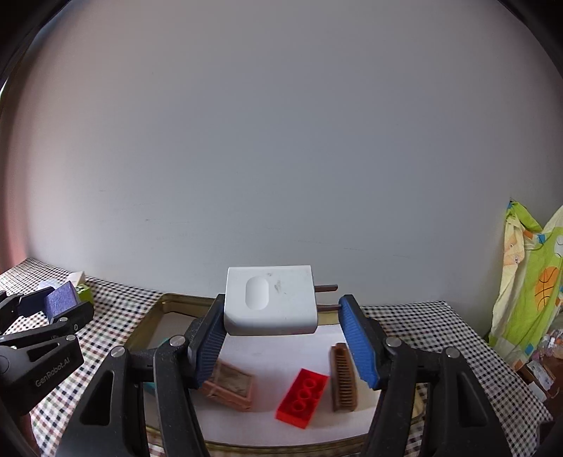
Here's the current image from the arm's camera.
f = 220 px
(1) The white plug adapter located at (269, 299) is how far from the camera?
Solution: Depth: 0.104 m.
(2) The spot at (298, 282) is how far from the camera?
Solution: Depth: 0.109 m.
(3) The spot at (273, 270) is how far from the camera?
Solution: Depth: 0.114 m.
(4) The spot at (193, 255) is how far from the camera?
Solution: Depth: 0.338 m.
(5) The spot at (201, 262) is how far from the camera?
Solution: Depth: 0.342 m.
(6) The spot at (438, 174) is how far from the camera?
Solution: Depth: 0.320 m.
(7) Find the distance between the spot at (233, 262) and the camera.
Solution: Roughly 0.345 m from the viewpoint.
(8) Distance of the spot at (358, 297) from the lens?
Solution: It's roughly 0.378 m from the lens.
